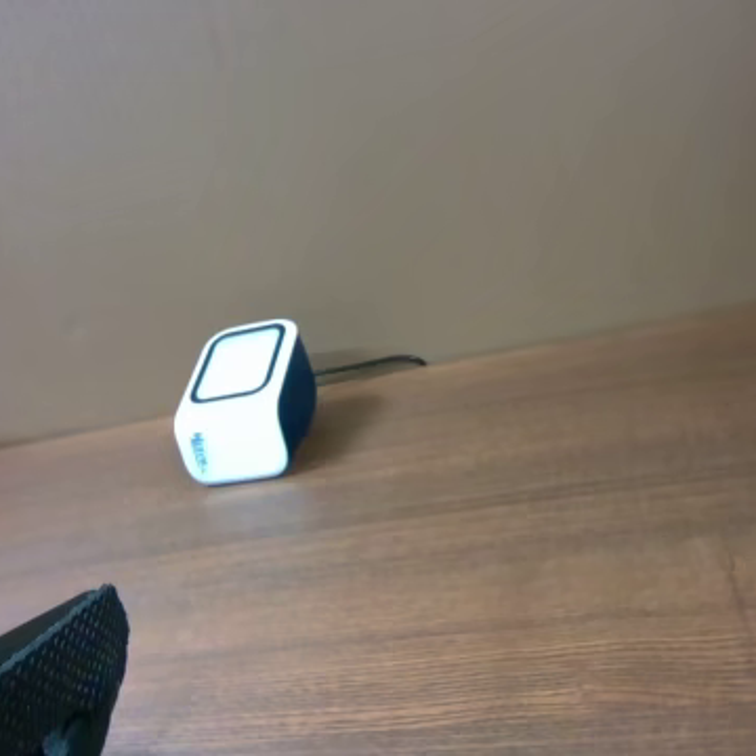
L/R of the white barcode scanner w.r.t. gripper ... left
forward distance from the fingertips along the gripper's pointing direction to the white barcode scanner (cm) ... 38.2
